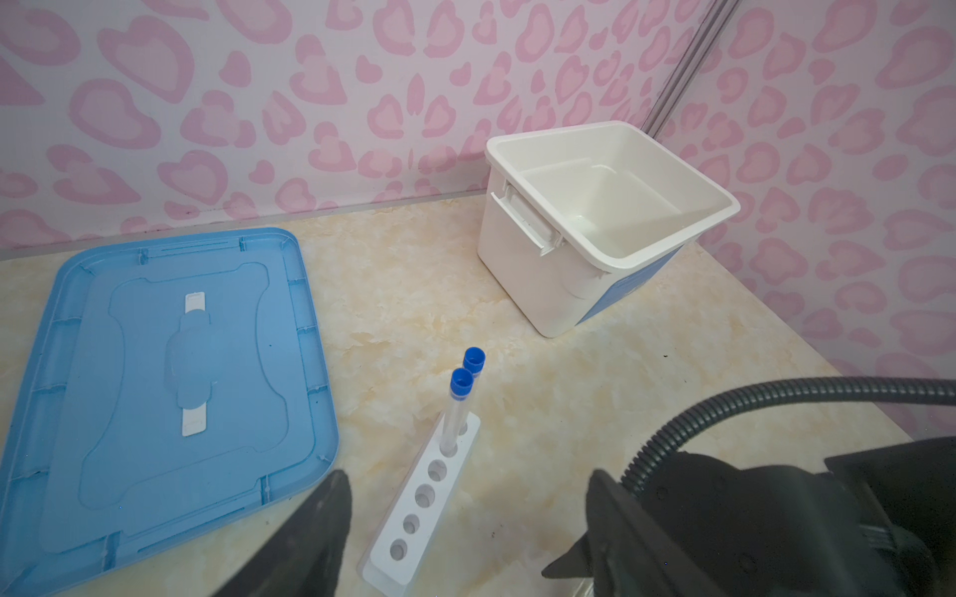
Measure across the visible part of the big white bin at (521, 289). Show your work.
True size ≈ 34.4 cm
Opposite edges: (489, 270), (657, 143)
Apparent size = √((657 - 489)² + (270 - 143)²) = 211 px
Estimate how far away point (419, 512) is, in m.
0.279
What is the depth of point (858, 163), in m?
0.554
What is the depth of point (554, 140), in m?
0.499
